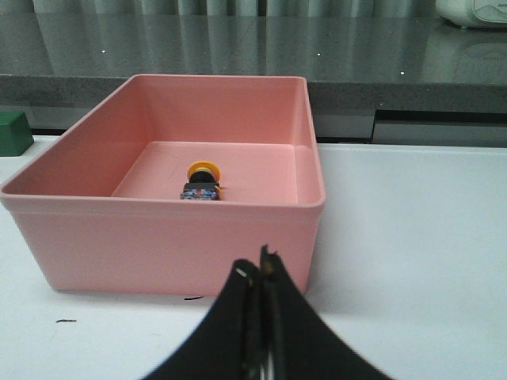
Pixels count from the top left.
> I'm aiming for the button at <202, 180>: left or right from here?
left
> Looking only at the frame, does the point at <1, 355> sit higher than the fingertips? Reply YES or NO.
NO
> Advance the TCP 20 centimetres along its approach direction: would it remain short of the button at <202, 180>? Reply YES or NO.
YES
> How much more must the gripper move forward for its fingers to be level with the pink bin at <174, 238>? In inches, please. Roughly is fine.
roughly 6 inches
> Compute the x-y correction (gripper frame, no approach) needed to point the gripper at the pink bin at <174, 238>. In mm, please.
60 millimetres to the left, 70 millimetres down
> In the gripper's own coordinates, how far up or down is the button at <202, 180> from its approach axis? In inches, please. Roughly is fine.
3 inches down
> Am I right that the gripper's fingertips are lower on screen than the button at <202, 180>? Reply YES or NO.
YES
